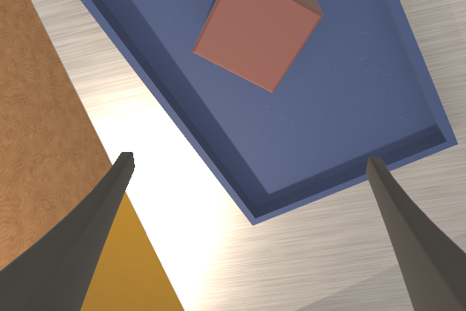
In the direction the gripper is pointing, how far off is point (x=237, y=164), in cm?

16.5 centimeters

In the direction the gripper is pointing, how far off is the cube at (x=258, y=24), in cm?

10.4 centimeters

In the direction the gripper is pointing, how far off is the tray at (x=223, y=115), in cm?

16.3 centimeters

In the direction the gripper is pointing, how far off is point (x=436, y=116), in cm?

14.6 centimeters

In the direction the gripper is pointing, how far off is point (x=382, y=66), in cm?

15.9 centimeters

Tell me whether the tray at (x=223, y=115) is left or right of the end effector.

left

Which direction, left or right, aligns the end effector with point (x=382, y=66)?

right

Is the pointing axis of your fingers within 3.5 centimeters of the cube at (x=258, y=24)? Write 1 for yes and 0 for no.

1

